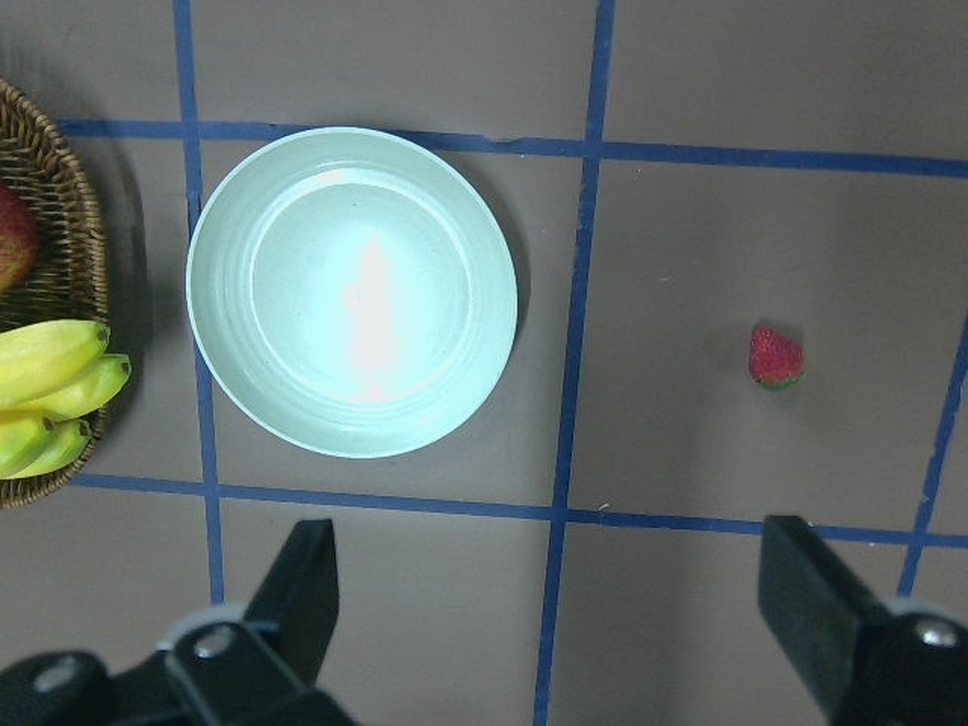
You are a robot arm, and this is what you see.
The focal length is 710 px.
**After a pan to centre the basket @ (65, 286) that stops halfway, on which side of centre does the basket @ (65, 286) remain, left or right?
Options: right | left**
left

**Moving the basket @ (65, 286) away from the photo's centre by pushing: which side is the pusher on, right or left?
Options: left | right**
right

